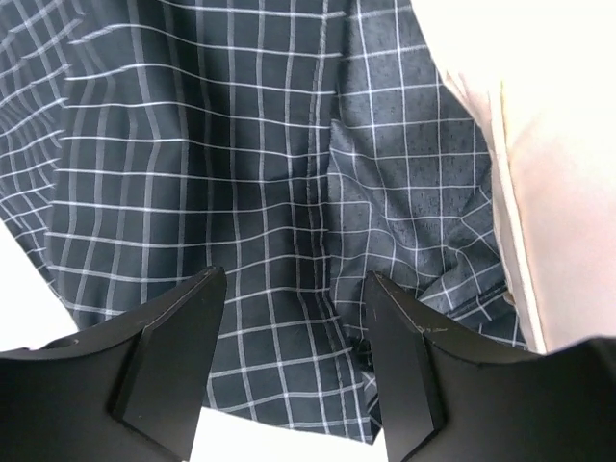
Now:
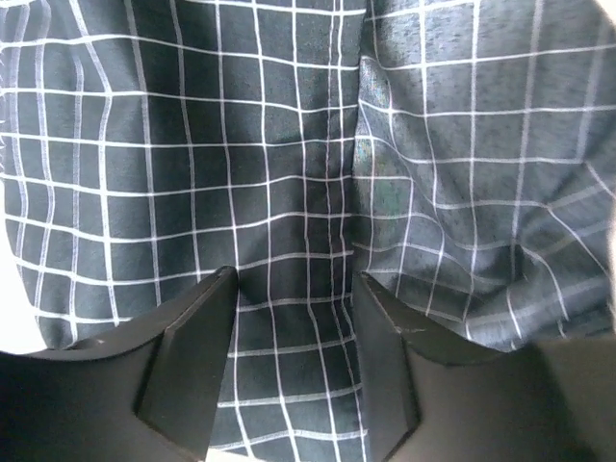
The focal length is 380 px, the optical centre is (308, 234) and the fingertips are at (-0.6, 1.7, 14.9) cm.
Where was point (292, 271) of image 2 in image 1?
[285, 267]
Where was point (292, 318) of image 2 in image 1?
[286, 300]
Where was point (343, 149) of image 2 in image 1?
[319, 183]
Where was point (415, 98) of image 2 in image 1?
[368, 147]
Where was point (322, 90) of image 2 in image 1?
[305, 142]
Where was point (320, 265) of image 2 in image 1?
[306, 264]
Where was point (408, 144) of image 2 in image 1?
[366, 176]
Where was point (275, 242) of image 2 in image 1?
[271, 247]
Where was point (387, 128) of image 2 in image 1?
[351, 166]
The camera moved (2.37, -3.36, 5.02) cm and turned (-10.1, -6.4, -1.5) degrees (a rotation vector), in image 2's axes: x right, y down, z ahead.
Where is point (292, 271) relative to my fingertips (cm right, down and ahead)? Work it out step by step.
Same point in image 1: (285, 267)
Lens distortion: small
With the camera's turn undone = (285, 267) rotated by (10.1, 6.4, 1.5) degrees = (328, 200)
Shift in y = 200 - 271 = -71 px
Pixels from centre = 200 - 234 = -34 px
Depth = (focal length · move down - pixels from centre · move ahead) / shift = (380 · (-3.36) - (-34) · 5.02) / (-71) = (-1276.8 - (-170.68)) / (-71) = -1106.12 / (-71) = 15.6 cm
Right of the camera = (x - centre x) · depth / focal length = (292 - 308) · 15.6 / 380 = -0.7 cm
Down from the camera = (y - centre y) · depth / focal length = (271 - 234) · 15.6 / 380 = 1.5 cm
From the fingertips = (right, down, depth) - fingertips = (-0.7, 1.5, 15.6) - (-0.6, 1.7, 14.9) = (-0.1, -0.2, 0.7) cm
Between the fingers? maybe
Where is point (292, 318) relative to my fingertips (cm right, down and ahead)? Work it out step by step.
Same point in image 1: (286, 300)
Lens distortion: small
With the camera's turn undone = (286, 300) rotated by (10.1, 6.4, 1.5) degrees = (328, 232)
Shift in y = 232 - 318 = -86 px
Pixels from centre = 232 - 234 = -2 px
Depth = (focal length · move down - pixels from centre · move ahead) / shift = (380 · (-3.36) - (-2) · 5.02) / (-86) = (-1276.8 - (-10.04)) / (-86) = -1266.76 / (-86) = 14.7 cm
Right of the camera = (x - centre x) · depth / focal length = (292 - 308) · 14.7 / 380 = -0.6 cm
Down from the camera = (y - centre y) · depth / focal length = (318 - 234) · 14.7 / 380 = 3.2 cm
From the fingertips = (right, down, depth) - fingertips = (-0.6, 3.2, 14.7) - (-0.6, 1.7, 14.9) = (0.0, 1.5, -0.2) cm
Between the fingers? yes
